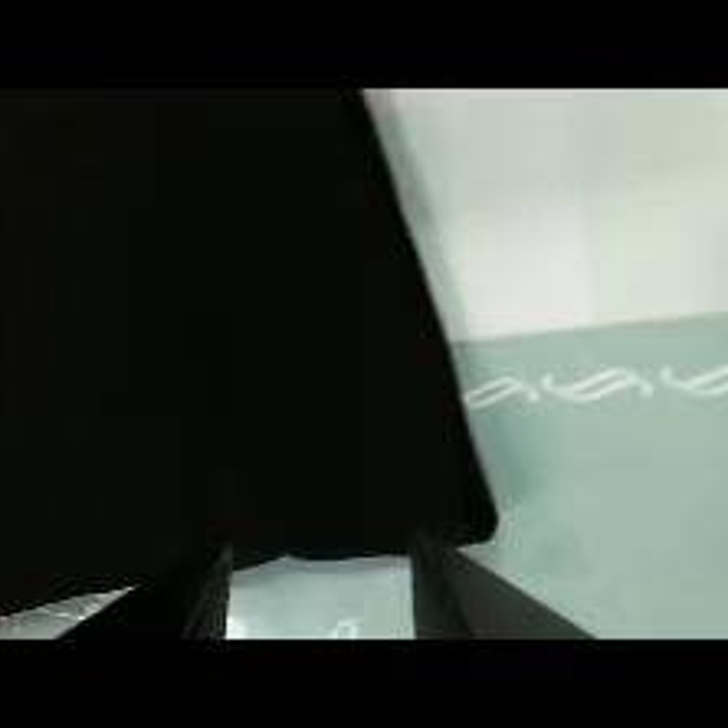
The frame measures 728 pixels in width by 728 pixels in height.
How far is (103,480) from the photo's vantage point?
1.152ft

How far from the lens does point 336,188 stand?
27.1 cm

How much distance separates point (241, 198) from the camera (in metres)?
0.288

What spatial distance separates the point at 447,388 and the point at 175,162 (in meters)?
0.138

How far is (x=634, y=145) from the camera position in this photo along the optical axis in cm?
22.3

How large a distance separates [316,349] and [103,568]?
7.01 inches

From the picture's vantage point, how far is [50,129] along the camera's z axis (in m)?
0.309

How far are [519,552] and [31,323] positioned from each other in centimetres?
23.6

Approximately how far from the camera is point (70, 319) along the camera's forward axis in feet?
1.086

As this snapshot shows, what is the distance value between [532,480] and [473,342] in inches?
2.06

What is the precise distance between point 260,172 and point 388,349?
0.081 metres

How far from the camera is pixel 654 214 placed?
8.87 inches

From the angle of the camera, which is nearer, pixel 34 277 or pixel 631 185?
pixel 631 185

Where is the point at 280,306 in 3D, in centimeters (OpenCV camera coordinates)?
(-3.3, -2.2, 29.2)

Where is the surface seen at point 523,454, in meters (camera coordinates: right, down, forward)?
(0.055, 0.032, 0.264)

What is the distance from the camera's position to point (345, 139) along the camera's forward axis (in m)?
0.265

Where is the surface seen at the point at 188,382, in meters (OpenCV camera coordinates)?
(-0.075, 0.008, 0.318)

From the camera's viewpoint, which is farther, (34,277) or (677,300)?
(34,277)

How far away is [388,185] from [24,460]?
0.230 meters

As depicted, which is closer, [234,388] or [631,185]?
[631,185]

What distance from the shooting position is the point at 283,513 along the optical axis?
1.038 ft
